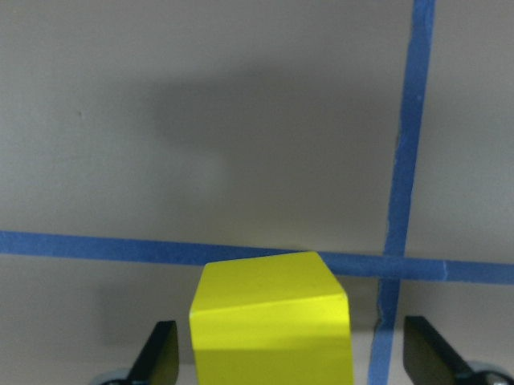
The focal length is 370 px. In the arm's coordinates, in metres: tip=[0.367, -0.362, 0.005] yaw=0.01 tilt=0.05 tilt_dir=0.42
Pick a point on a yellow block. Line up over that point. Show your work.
Yellow block: pixel (270, 317)
Going straight down, the gripper lands at: (286, 320)
Gap right in the picture ≈ -0.011 m
Gap up in the picture ≈ 0.024 m
Picture right, in the arm's axes = (cos(yaw), sin(yaw)) = (cos(0.01), sin(0.01)) = (1.000, 0.010)
Picture up, in the arm's axes = (-sin(yaw), cos(yaw)) = (-0.010, 1.000)
Move = gap right × picture right + gap up × picture up = -0.011 × (1.000, 0.010) + 0.024 × (-0.010, 1.000) = (-0.011, 0.024) m
New position = tip + move = (0.367, -0.362) + (-0.011, 0.024) = (0.356, -0.338) m
Distance to move = √((-0.011)² + 0.024²) = 0.026 m
Lined up already (within 0.02 m)? 0.026 ≥ 0.02, so no
